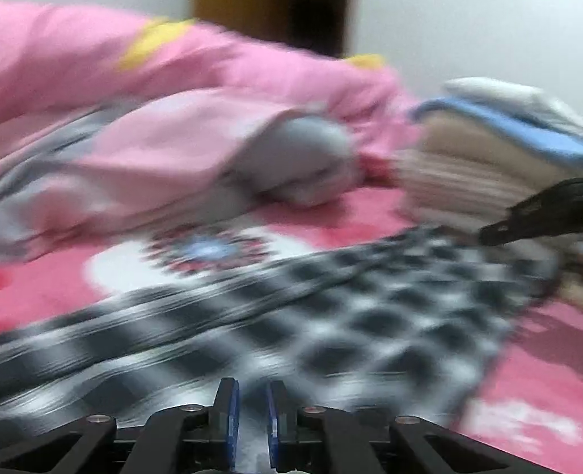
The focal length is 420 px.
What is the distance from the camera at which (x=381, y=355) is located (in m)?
0.248

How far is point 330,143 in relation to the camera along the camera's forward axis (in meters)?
0.515

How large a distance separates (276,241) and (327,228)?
100mm

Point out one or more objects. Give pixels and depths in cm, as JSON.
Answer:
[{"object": "black-and-white plaid garment", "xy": [307, 309], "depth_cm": 32.4}]

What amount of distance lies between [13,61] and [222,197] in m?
0.288

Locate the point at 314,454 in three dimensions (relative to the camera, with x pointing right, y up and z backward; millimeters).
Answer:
(6, -51, -91)

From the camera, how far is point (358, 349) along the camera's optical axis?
25.7 centimetres

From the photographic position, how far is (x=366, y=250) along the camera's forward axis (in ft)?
1.538

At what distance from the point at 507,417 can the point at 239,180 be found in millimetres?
415

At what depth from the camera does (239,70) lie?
57.2cm

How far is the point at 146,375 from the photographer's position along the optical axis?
212 mm

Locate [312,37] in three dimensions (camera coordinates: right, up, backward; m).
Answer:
(0.147, 1.202, -2.363)

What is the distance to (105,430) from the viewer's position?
0.080 meters

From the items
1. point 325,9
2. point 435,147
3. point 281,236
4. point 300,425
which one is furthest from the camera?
point 325,9

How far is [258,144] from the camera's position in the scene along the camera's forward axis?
0.488 meters

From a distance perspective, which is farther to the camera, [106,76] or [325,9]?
[325,9]

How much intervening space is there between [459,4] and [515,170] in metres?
1.477
